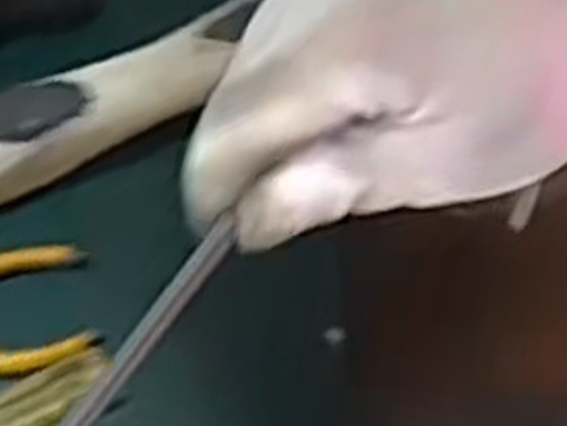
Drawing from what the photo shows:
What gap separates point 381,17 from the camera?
350 mm

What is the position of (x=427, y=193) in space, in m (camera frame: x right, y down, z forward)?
(0.039, -0.005, 0.370)

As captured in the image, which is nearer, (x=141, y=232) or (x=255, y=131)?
(x=255, y=131)

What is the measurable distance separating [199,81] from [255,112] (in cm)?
18.0

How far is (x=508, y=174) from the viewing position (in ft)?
1.225

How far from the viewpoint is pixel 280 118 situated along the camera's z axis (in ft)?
1.153

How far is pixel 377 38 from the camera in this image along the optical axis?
13.73 inches

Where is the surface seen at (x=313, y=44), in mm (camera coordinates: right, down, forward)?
(8, -43, 350)

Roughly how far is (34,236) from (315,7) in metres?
0.196

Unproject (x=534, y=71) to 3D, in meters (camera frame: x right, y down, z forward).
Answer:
(0.066, -0.037, 0.360)

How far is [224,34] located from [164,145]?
49 millimetres

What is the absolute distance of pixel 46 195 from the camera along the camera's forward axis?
526 millimetres

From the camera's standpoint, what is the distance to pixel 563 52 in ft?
1.190

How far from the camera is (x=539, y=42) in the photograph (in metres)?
0.358

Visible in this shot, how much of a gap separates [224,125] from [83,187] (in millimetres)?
183

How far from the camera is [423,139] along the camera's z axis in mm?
360

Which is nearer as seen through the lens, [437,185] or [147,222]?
[437,185]

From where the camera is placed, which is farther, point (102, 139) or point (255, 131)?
point (102, 139)

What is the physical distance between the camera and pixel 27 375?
0.487 metres

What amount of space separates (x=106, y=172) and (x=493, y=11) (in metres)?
0.214

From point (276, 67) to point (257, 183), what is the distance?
0.100 ft
